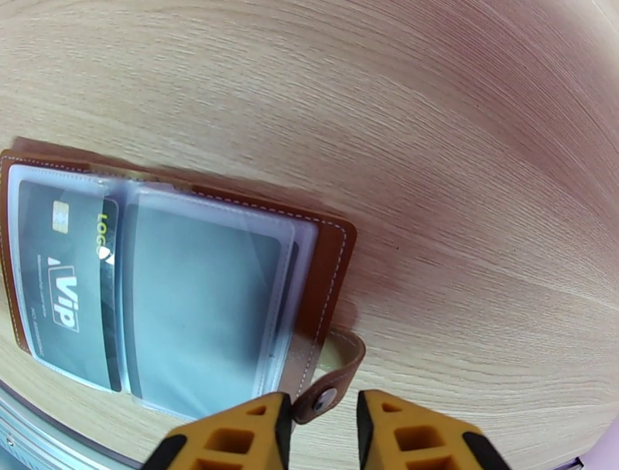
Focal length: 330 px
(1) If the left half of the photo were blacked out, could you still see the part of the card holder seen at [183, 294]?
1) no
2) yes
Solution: 1
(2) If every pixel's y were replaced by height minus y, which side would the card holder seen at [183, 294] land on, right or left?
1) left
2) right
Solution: 1
